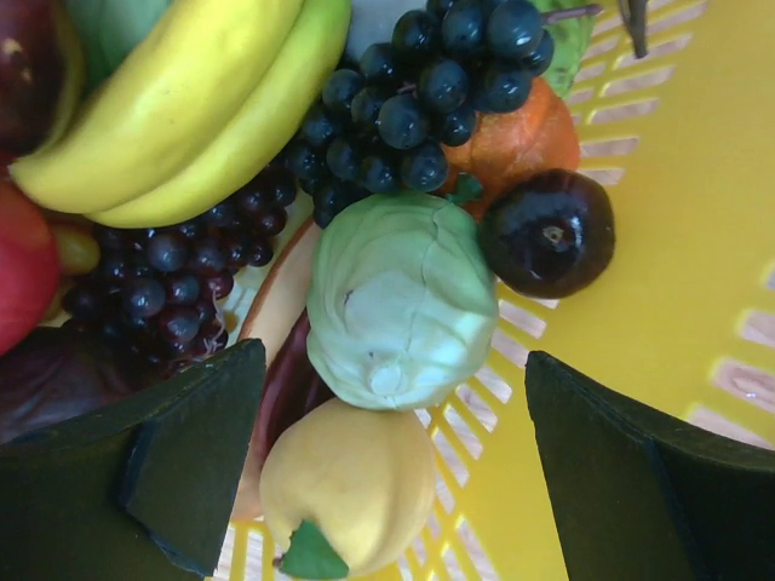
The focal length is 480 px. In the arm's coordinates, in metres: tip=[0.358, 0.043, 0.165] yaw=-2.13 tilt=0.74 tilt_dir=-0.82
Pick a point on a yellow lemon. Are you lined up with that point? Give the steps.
Yellow lemon: pixel (349, 482)
Where the gripper would land if lowered straight down: (375, 331)
Offset right in the picture: about -0.010 m
Offset up in the picture: about -0.062 m
Picture right, in the arm's axes = (cos(yaw), sin(yaw)) = (cos(-2.13), sin(-2.13)) = (-0.531, -0.848)
Picture up, in the arm's axes = (-sin(yaw), cos(yaw)) = (0.848, -0.531)
Move = offset right * picture right + offset up * picture up = -0.010 * (-0.531, -0.848) + (-0.062) * (0.848, -0.531) = (-0.047, 0.041) m
Goal = tip + move = (0.358, 0.043) + (-0.047, 0.041) = (0.311, 0.084) m
Length of the move = sqrt((-0.047)^2 + 0.041^2) = 0.062 m
Lined up (within 0.02 m)? 0.062 >= 0.02, so no
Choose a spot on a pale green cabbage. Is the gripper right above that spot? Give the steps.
Pale green cabbage: pixel (400, 303)
Where the gripper would land if lowered straight down: (375, 331)
Offset right in the picture: about 0.008 m
Offset up in the picture: about 0.011 m
Picture right, in the arm's axes = (cos(yaw), sin(yaw)) = (cos(-2.13), sin(-2.13)) = (-0.531, -0.848)
Picture up, in the arm's axes = (-sin(yaw), cos(yaw)) = (0.848, -0.531)
Move = offset right * picture right + offset up * picture up = 0.008 * (-0.531, -0.848) + 0.011 * (0.848, -0.531) = (0.005, -0.013) m
Goal = tip + move = (0.358, 0.043) + (0.005, -0.013) = (0.363, 0.030) m
Length of the move = sqrt(0.005^2 + (-0.013)^2) = 0.014 m
Lined up (within 0.02 m)? 0.014 < 0.02, so yes
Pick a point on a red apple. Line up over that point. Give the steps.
Red apple: pixel (18, 260)
Where the gripper would land if lowered straight down: (375, 331)
Offset right in the picture: about -0.126 m
Offset up in the picture: about 0.025 m
Picture right, in the arm's axes = (cos(yaw), sin(yaw)) = (cos(-2.13), sin(-2.13)) = (-0.531, -0.848)
Picture up, in the arm's axes = (-sin(yaw), cos(yaw)) = (0.848, -0.531)
Move = offset right * picture right + offset up * picture up = -0.126 * (-0.531, -0.848) + 0.025 * (0.848, -0.531) = (0.088, 0.094) m
Goal = tip + move = (0.358, 0.043) + (0.088, 0.094) = (0.446, 0.137) m
Length of the move = sqrt(0.088^2 + 0.094^2) = 0.129 m
Lined up before the move (within 0.02 m)? 0.129 >= 0.02, so no
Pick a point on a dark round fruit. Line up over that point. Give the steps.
Dark round fruit: pixel (551, 233)
Where the gripper would land if lowered straight down: (375, 331)
Offset right in the picture: about 0.062 m
Offset up in the picture: about 0.038 m
Picture right, in the arm's axes = (cos(yaw), sin(yaw)) = (cos(-2.13), sin(-2.13)) = (-0.531, -0.848)
Picture up, in the arm's axes = (-sin(yaw), cos(yaw)) = (0.848, -0.531)
Move = offset right * picture right + offset up * picture up = 0.062 * (-0.531, -0.848) + 0.038 * (0.848, -0.531) = (-0.001, -0.073) m
Goal = tip + move = (0.358, 0.043) + (-0.001, -0.073) = (0.357, -0.030) m
Length of the move = sqrt((-0.001)^2 + (-0.073)^2) = 0.073 m
Lined up before the move (within 0.02 m)? 0.073 >= 0.02, so no
